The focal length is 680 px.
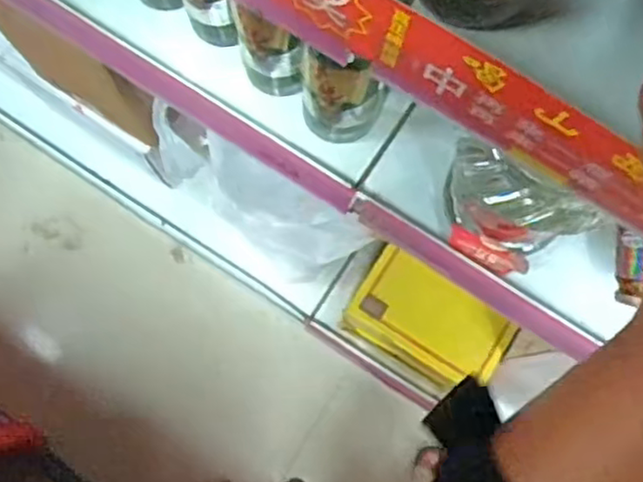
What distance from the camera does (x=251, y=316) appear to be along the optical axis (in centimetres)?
124.2

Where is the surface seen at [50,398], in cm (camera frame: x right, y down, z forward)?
(-43.5, 25.3, 109.8)

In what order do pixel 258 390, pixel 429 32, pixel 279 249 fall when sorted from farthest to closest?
pixel 258 390, pixel 279 249, pixel 429 32

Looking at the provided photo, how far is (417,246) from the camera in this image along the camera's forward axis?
0.586 m

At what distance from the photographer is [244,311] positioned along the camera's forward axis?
1.239m

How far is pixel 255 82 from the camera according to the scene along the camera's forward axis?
0.606 meters

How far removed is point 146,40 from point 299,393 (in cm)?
79.4

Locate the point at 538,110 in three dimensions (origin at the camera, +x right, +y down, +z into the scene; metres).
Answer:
(0.086, -0.052, 0.273)

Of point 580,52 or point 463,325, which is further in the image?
point 463,325

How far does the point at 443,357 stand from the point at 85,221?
2.265ft

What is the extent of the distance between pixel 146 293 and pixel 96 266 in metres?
0.095

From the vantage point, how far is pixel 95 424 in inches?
44.20

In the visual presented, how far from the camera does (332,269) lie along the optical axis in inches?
42.19

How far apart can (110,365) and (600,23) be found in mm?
1008

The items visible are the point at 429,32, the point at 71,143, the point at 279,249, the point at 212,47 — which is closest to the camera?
the point at 429,32

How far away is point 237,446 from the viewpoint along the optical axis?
1.216 metres

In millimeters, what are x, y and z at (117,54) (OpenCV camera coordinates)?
(-180, -165, 602)

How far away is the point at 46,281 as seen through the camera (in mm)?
1132

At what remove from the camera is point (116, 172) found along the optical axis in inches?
45.24

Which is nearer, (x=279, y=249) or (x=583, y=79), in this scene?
(x=583, y=79)

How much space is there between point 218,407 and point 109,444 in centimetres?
19.3

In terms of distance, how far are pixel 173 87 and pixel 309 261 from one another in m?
0.404
